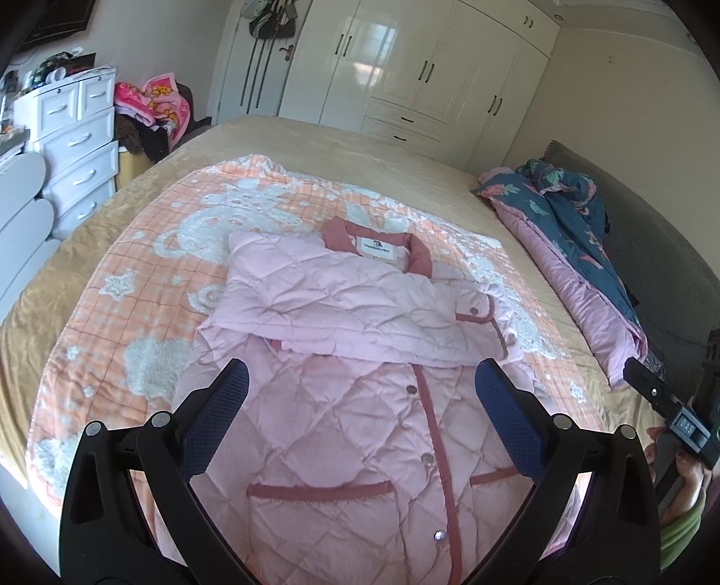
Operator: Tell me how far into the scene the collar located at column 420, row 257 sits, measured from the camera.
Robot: around 56.7 cm
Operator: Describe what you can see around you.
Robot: A pink quilted garment with darker pink trim lies on an orange and white checked blanket spread over a bed. Behind the bed are tall glossy white cupboards and a white chest of drawers, and dark floral bedding is bunched up on the right. Black gripper jaws reach in from the bottom, and a hand holding another device shows at the right edge.
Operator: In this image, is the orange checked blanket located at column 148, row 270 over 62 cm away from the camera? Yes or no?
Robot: no
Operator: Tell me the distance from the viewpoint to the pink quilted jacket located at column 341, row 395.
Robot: around 30.4 cm
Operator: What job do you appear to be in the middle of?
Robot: Folding a pink quilted jacket laid out on a bed.
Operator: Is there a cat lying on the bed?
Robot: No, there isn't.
